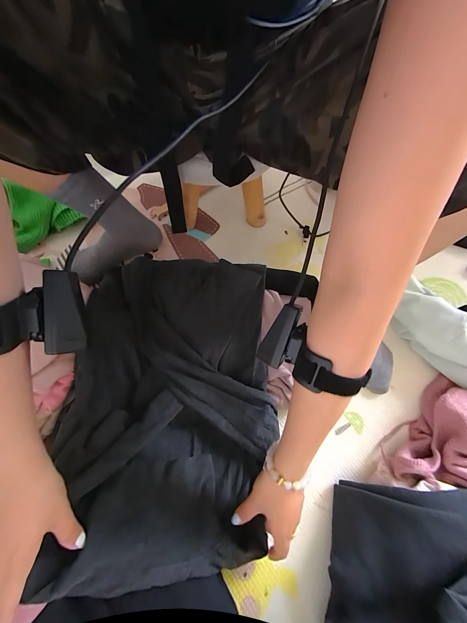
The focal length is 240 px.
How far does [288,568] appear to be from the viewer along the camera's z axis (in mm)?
338

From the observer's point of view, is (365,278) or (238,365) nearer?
(365,278)

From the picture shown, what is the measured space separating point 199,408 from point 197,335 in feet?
0.384

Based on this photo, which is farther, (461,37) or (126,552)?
(126,552)

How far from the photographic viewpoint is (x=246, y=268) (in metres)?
0.462

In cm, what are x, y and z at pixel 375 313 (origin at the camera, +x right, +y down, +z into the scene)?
(10.8, 0.2, 18.6)

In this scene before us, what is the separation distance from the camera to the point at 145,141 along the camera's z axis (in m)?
0.371

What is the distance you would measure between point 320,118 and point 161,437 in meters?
0.479

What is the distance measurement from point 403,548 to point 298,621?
0.166 metres

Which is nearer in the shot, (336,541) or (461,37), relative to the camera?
(461,37)

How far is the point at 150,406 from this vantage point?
0.363 meters

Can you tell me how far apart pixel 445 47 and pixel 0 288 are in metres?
0.294

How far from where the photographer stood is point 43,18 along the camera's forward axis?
0.257 m

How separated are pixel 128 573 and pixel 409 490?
0.365 m

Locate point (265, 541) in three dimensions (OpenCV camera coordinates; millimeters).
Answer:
(43, 306, 326)

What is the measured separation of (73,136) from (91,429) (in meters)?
0.376

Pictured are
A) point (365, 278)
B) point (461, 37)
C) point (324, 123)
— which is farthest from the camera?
point (324, 123)

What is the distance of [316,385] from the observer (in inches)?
8.61

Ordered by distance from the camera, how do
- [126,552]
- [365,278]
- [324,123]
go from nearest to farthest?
[365,278], [126,552], [324,123]

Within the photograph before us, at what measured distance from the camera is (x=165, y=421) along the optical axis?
0.356m

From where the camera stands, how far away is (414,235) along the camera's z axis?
0.163m

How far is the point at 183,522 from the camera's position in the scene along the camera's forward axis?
0.983ft

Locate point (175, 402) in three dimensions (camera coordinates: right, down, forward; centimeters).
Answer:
(-9.0, 14.2, 38.2)
